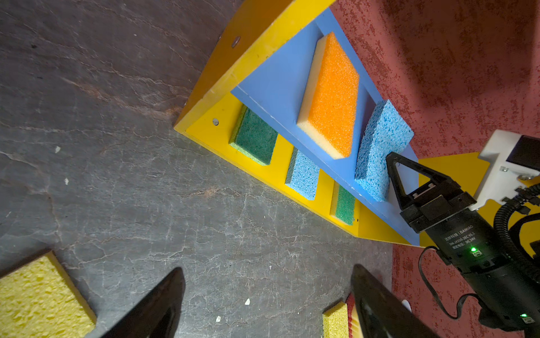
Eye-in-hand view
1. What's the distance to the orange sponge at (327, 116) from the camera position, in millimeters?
The orange sponge at (327, 116) sits about 189 millimeters away.
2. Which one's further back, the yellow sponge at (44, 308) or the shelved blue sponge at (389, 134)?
The shelved blue sponge sits farther back.
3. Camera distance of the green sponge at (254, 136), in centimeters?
It's about 29.4 centimeters away.
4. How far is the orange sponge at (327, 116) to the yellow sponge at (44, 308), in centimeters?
It's about 29.1 centimeters.
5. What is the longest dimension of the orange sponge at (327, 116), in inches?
Around 4.7 inches, longest side.
